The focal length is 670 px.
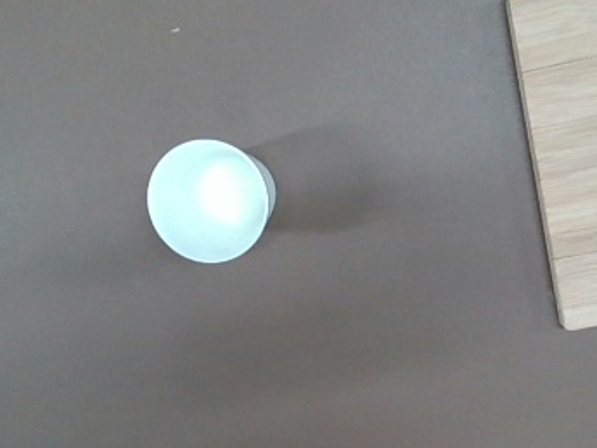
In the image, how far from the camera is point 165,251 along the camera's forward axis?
0.517 meters

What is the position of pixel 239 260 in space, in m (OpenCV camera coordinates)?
(-0.043, 0.028, 0.508)

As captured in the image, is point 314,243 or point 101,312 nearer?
point 314,243

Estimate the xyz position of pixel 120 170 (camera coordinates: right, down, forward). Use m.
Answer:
(-0.129, -0.038, 0.514)

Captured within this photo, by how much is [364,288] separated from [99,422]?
24.2cm

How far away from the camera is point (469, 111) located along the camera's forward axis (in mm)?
468

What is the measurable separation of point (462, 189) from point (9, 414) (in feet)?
1.321

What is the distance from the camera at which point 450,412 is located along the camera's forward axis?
0.496 m

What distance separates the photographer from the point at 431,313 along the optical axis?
1.606 feet

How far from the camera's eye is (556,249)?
45.7 centimetres

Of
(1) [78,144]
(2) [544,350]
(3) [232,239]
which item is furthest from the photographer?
(1) [78,144]

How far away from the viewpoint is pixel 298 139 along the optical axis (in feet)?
1.608

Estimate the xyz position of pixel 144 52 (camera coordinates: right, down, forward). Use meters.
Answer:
(-0.107, -0.119, 0.501)

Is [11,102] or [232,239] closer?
[232,239]

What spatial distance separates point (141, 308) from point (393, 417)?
0.212 metres

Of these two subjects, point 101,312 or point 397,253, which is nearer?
point 397,253

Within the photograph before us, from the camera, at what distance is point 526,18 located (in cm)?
44.2

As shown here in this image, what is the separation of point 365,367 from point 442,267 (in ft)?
0.317

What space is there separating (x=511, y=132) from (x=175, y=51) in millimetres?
243

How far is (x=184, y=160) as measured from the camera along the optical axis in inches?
17.59

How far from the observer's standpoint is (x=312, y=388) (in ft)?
1.678

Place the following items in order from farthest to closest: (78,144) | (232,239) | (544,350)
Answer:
(78,144) → (544,350) → (232,239)

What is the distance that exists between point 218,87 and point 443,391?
279 millimetres
